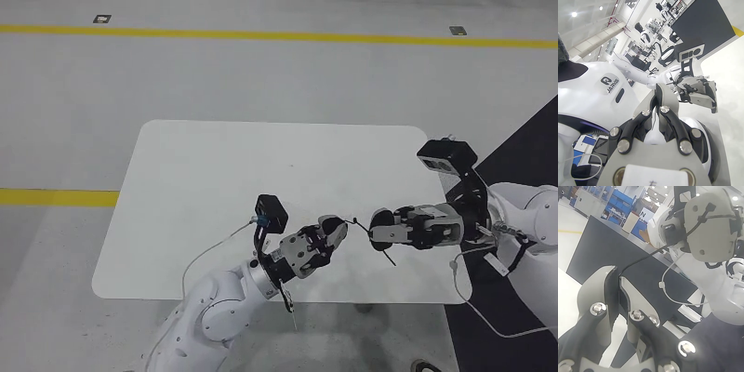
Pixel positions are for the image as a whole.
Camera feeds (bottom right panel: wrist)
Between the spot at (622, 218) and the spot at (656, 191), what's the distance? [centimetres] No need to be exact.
200 centimetres
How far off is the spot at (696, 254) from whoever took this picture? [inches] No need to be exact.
6 inches
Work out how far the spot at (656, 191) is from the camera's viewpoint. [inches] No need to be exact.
233 inches
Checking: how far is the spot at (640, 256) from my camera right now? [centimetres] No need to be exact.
75 centimetres
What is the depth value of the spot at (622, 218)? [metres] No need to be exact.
5.19 metres
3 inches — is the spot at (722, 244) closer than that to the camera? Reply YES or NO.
NO
